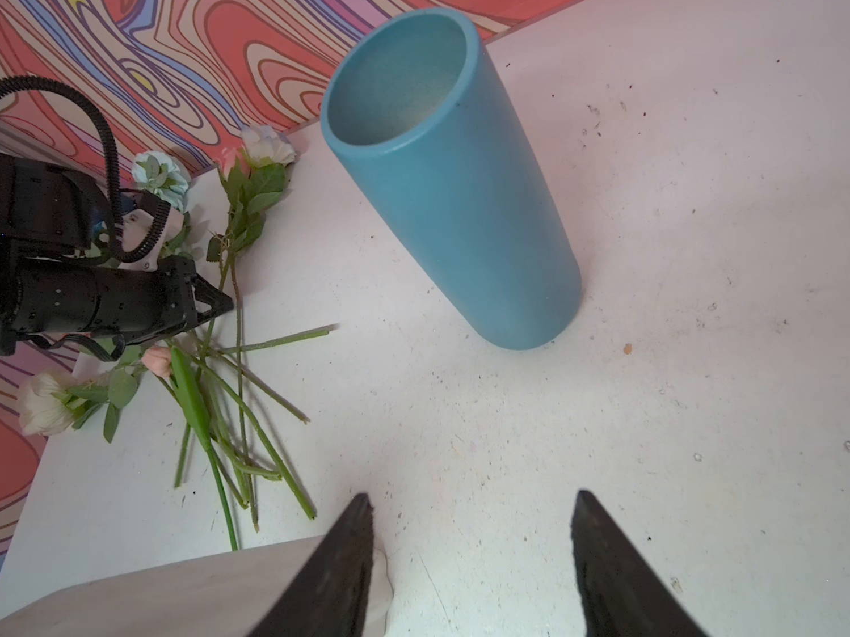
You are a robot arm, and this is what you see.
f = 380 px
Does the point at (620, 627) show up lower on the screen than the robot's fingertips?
yes
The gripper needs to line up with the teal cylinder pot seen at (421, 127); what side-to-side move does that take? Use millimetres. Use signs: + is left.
18
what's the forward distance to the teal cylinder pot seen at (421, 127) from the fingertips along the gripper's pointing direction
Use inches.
3.3
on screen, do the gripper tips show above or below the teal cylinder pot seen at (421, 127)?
below
